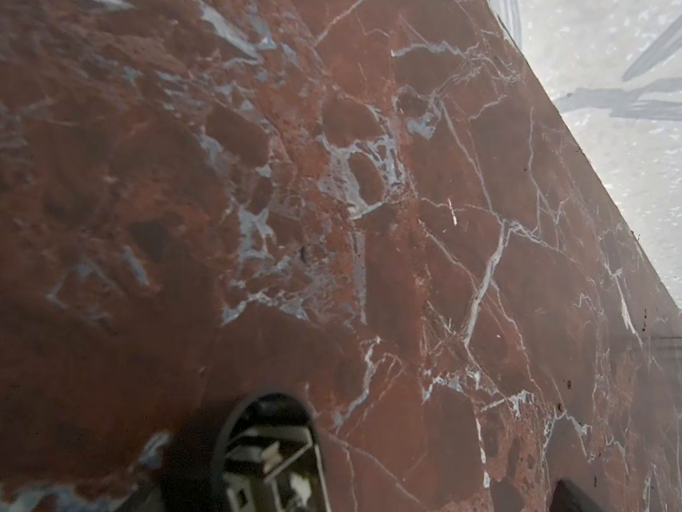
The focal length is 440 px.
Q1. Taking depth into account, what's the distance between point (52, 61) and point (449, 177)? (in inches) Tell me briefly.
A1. 6.3 inches

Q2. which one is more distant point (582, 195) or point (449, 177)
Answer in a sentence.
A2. That's point (582, 195).

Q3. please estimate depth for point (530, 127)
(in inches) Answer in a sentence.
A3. The depth is 11.7 inches.

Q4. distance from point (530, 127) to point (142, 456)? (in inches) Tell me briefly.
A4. Around 11.4 inches.

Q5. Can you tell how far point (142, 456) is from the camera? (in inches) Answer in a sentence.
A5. It's roughly 3.9 inches from the lens.

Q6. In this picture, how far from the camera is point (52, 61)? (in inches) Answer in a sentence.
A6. I'd estimate 3.9 inches.

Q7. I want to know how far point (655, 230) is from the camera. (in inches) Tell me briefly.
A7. Somewhere near 20.3 inches.

